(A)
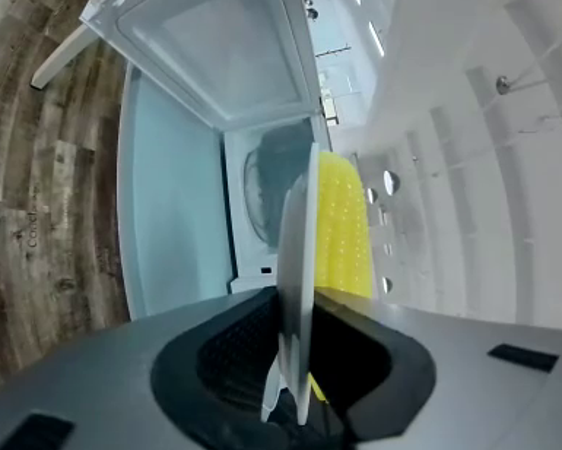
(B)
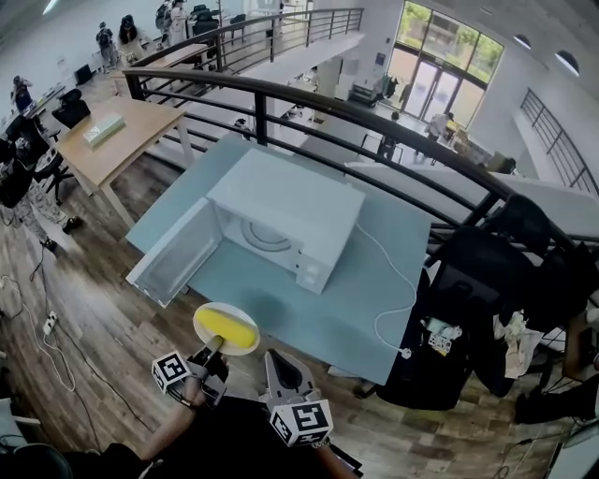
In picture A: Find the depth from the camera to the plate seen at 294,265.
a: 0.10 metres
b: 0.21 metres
a
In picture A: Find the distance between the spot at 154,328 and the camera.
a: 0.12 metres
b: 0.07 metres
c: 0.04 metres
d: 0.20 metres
b
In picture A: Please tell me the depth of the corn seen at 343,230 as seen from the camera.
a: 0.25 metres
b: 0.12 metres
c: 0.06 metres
b
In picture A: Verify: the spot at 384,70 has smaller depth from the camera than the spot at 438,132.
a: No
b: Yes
b
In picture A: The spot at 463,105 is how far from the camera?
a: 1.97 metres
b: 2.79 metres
b
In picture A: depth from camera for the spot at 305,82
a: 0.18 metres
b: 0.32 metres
b
